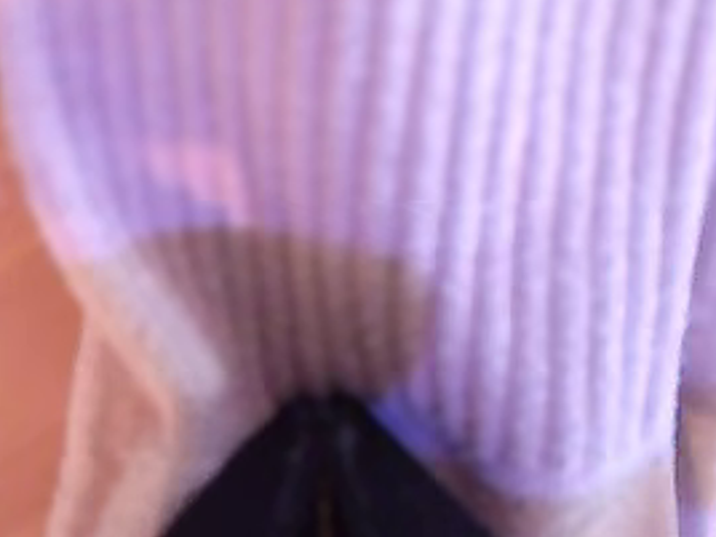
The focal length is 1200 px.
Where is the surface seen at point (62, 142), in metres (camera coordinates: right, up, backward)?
(-0.029, 0.012, -0.118)

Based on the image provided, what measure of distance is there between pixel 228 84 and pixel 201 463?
0.04 m

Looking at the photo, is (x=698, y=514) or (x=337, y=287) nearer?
(x=337, y=287)

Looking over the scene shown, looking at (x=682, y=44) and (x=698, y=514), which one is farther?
(x=698, y=514)

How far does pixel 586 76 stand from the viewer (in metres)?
0.12

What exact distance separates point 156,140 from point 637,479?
0.220 feet

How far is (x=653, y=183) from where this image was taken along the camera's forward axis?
125mm

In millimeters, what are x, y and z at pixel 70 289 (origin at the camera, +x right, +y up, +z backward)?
(-31, -2, -129)

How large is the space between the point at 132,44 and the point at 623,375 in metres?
0.06

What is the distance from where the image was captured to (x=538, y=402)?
5.17 inches

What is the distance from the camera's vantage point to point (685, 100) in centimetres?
12.3

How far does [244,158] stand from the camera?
0.12 meters

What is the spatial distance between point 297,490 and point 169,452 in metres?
0.02

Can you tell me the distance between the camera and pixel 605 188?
12.4 cm

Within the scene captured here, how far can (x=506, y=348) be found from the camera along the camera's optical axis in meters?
0.13

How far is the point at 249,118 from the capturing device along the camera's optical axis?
4.61 inches

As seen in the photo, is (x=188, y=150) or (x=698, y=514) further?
(x=698, y=514)

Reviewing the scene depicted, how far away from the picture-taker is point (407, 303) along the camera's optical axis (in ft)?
0.41

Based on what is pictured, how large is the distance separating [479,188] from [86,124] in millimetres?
39

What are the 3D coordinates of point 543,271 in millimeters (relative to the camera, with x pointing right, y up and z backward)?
(19, 0, -125)
